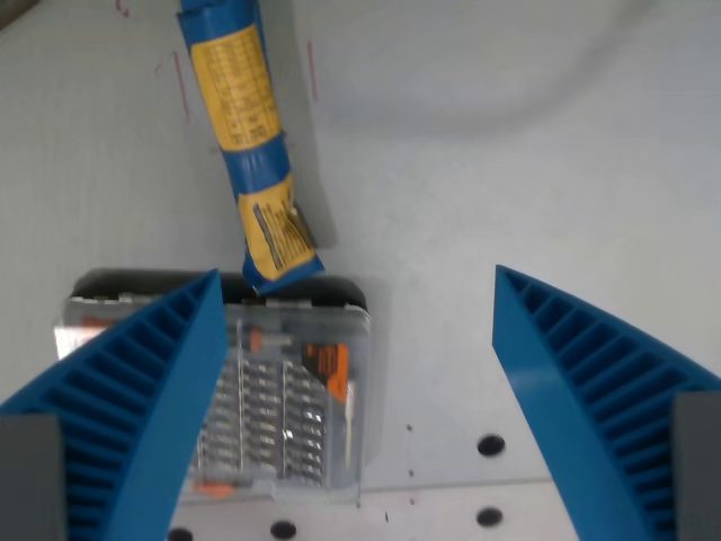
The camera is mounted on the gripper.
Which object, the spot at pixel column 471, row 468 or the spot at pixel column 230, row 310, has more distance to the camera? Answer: the spot at pixel column 471, row 468
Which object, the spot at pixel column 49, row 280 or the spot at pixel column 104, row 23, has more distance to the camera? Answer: the spot at pixel column 49, row 280
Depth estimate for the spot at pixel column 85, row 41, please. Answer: approximately 33.1 centimeters
